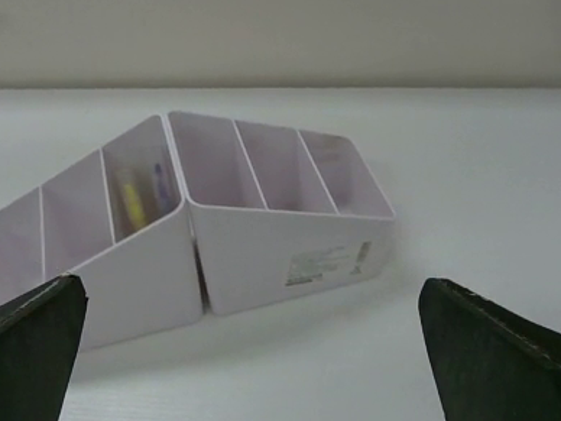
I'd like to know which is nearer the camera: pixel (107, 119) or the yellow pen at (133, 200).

That would be the yellow pen at (133, 200).

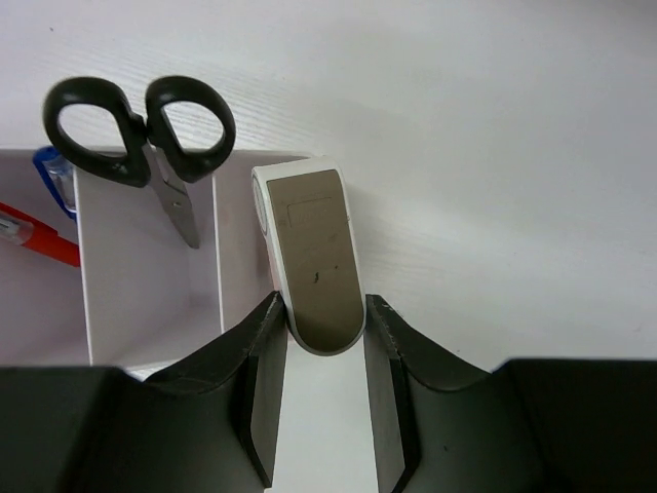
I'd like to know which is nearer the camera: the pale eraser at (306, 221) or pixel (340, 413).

That would be the pale eraser at (306, 221).

